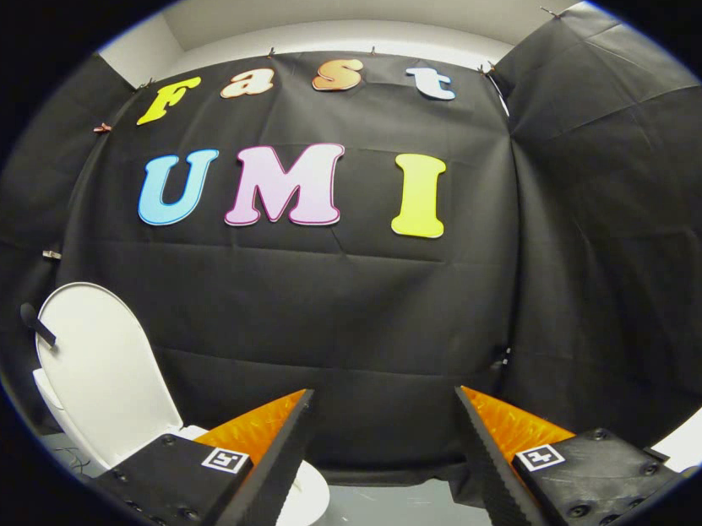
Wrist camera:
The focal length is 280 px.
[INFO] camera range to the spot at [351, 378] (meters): 0.69
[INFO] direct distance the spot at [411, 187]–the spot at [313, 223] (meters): 0.31
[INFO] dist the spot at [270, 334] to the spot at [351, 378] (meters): 0.26
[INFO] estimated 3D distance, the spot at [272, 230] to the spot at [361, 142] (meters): 0.41
